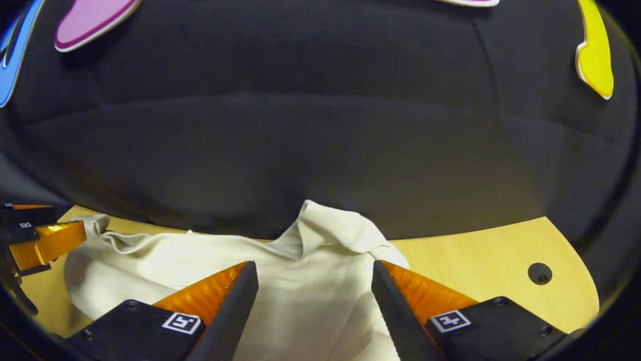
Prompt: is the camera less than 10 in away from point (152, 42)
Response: yes

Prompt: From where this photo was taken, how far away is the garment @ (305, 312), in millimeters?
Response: 212 mm

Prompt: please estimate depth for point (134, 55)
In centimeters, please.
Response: 10.9 cm

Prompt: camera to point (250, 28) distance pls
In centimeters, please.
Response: 11.2 cm

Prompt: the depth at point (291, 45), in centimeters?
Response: 12.4 cm

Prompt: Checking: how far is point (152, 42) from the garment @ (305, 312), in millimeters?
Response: 307 mm

